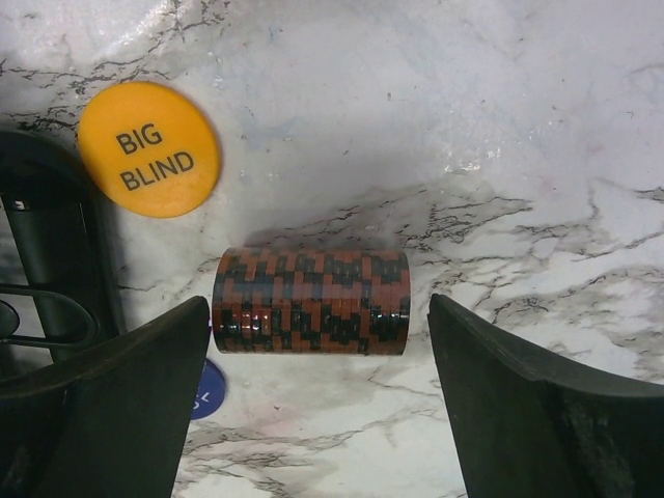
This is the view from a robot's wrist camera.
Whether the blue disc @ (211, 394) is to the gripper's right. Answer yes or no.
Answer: No.
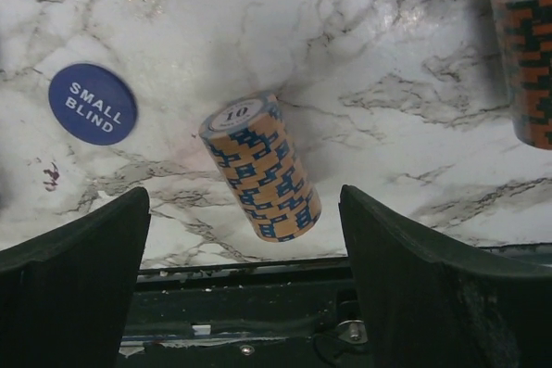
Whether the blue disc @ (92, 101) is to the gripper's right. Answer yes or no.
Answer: No.
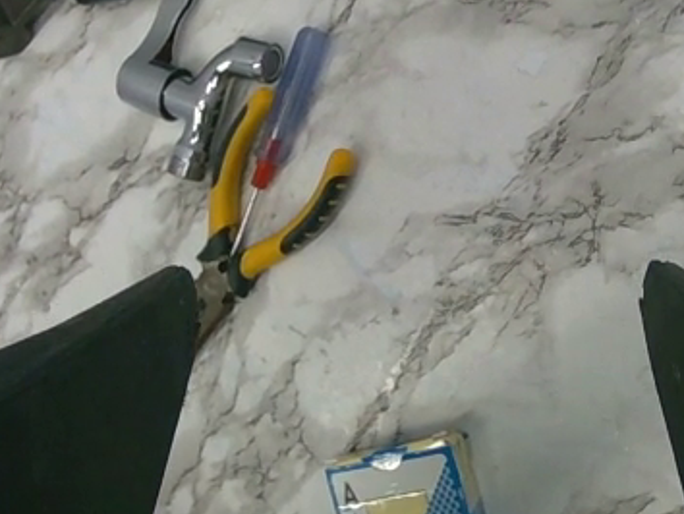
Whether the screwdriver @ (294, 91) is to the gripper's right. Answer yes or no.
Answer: No.
